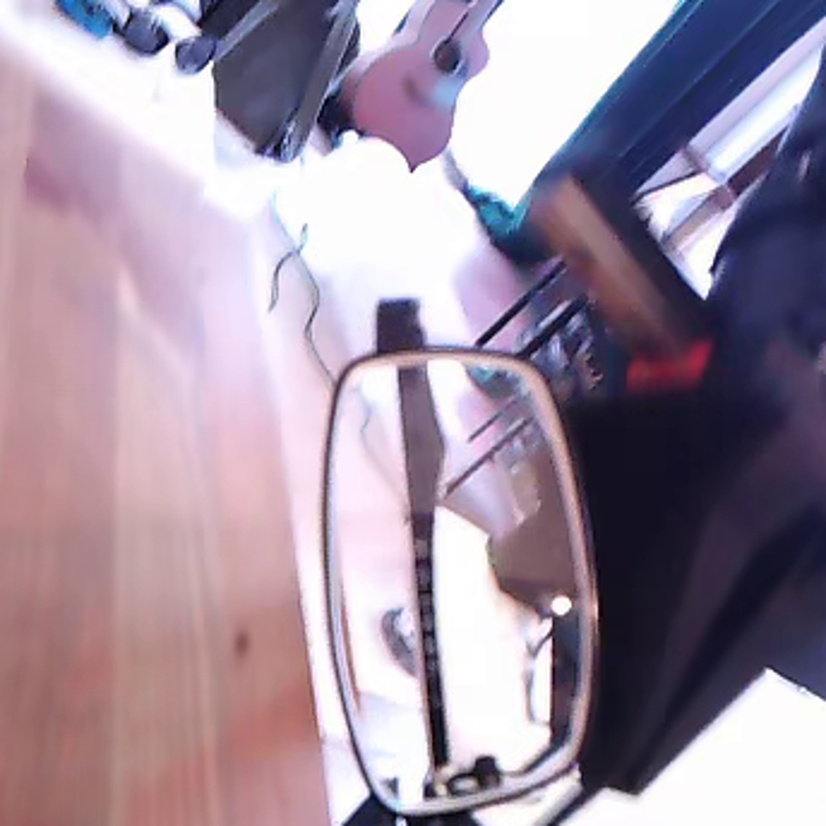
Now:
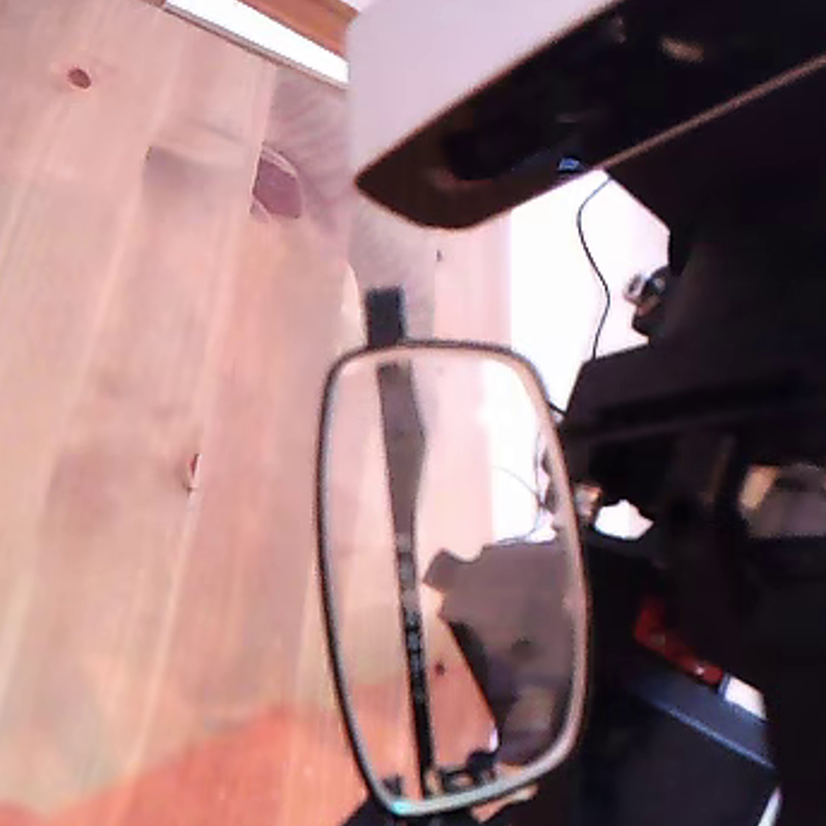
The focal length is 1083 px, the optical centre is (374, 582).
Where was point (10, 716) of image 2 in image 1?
out of view
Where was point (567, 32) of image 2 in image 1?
out of view
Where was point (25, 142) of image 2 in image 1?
out of view
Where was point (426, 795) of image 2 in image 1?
moved
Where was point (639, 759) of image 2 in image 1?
moved
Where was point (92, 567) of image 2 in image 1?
out of view
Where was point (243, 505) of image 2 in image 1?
[45, 459]
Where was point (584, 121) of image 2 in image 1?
moved
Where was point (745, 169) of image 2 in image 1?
moved
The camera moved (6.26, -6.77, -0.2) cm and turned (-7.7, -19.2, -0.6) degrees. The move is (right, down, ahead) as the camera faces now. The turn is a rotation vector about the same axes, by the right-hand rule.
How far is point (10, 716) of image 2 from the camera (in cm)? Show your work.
Match in image 1: out of view, so can't triangulate
Depth ~ 31.5 cm
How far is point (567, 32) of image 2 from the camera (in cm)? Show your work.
Match in image 1: out of view, so can't triangulate
Depth ~ 11.0 cm
